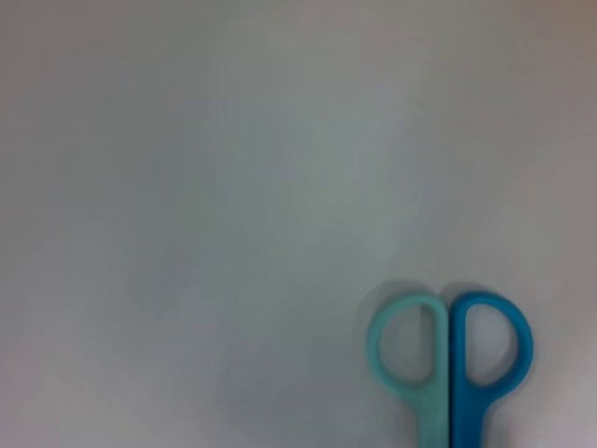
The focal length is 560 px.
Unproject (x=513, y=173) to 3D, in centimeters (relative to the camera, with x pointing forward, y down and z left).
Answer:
(18.6, -1.7, -6.8)

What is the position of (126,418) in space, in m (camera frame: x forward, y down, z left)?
(0.191, 0.065, 0.060)

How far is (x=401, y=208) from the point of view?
188mm

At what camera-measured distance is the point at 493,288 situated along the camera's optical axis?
7.32 inches

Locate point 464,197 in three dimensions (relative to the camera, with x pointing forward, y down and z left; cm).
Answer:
(18.7, -0.9, -5.3)

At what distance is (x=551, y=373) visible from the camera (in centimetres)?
18.5

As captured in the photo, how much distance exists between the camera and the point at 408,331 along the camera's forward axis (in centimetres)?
18.8

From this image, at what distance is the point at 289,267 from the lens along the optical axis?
7.45 inches

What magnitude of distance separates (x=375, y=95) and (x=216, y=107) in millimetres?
54

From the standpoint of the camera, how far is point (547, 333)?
185 mm

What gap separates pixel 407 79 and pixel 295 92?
0.123 feet

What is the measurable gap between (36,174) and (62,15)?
0.055 meters

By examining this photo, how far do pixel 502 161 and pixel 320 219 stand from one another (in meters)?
0.063

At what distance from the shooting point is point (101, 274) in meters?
0.193

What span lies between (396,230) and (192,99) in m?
0.082

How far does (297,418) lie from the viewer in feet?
0.617

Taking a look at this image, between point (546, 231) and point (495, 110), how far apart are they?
0.141 feet

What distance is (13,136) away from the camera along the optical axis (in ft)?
0.642
